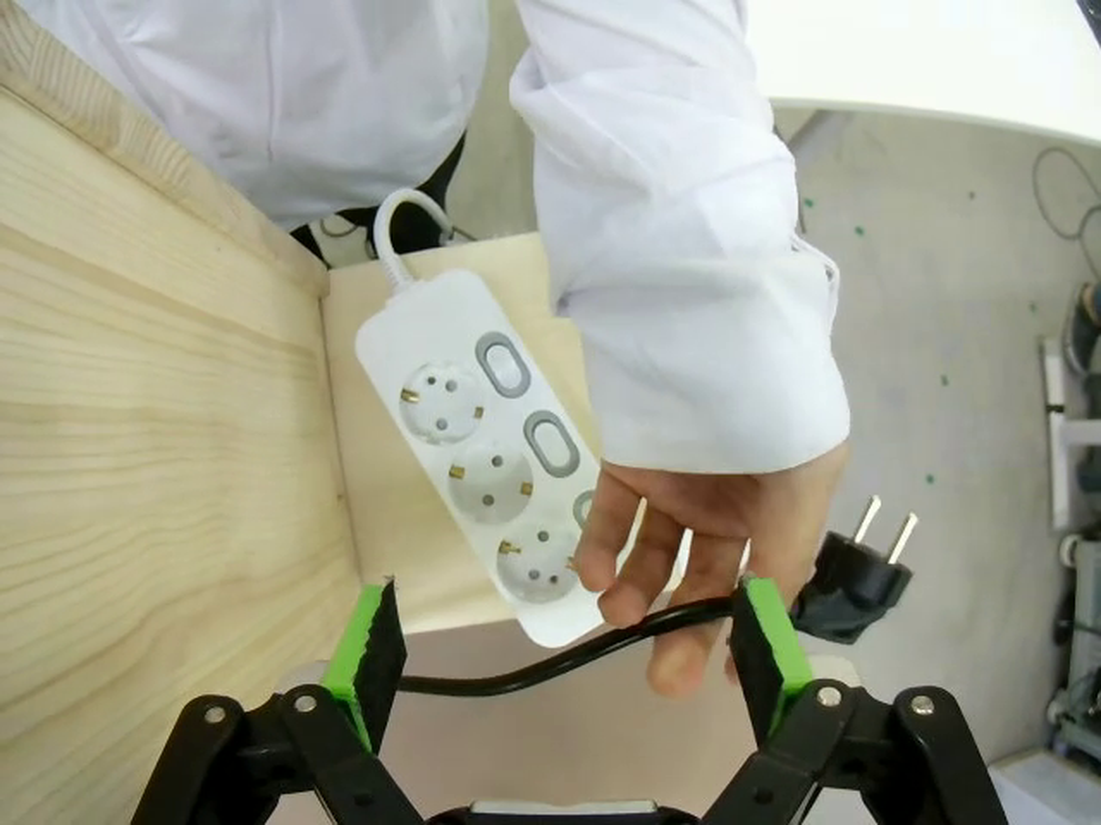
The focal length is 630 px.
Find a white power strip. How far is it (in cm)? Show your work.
Position in the image: (484, 421)
Endpoints: (441, 494), (568, 415)
Apparent span = √((568 - 441)² + (494 - 415)²) = 150 px
Real span ≈ 6.8 cm
Depth = focal length · real span / apparent span = 630 · 6.8 / 150 = 28.6 cm
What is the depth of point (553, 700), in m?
0.366
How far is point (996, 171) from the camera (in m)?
1.380
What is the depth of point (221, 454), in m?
0.185
